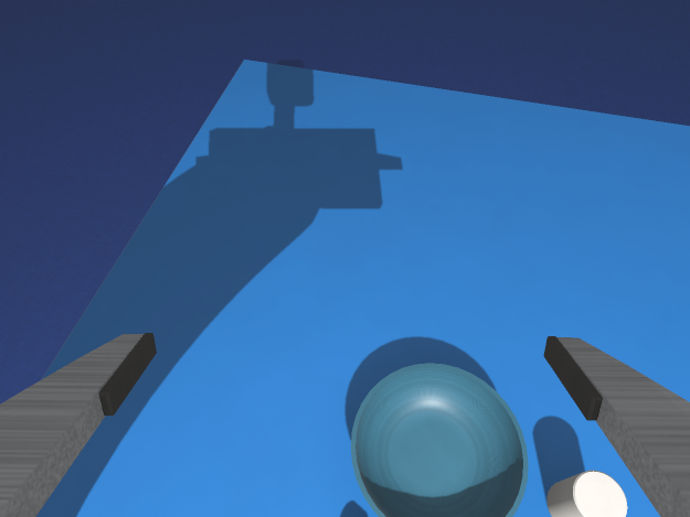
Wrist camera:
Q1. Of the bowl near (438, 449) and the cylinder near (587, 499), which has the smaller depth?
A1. The cylinder

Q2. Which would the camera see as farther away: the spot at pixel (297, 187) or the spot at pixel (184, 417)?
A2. The spot at pixel (297, 187)

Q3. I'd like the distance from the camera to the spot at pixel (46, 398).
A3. ~3.0 inches

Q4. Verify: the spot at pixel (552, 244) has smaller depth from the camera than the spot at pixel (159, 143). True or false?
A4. True

